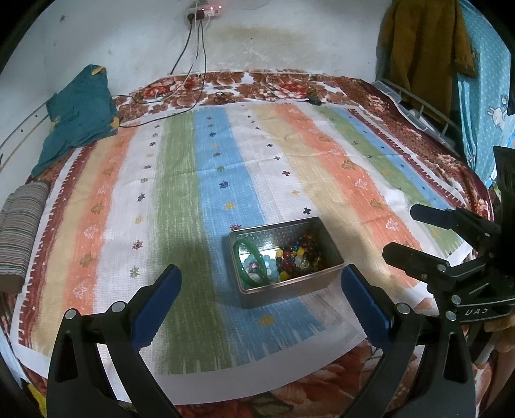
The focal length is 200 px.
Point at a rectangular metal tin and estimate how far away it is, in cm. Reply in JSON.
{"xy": [325, 280], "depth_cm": 25.4}
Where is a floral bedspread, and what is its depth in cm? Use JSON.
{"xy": [277, 87], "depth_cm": 83.6}
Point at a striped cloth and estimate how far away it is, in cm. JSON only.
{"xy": [225, 167], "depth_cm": 45.7}
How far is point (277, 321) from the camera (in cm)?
23.3
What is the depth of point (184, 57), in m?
0.721
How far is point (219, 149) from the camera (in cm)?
50.5
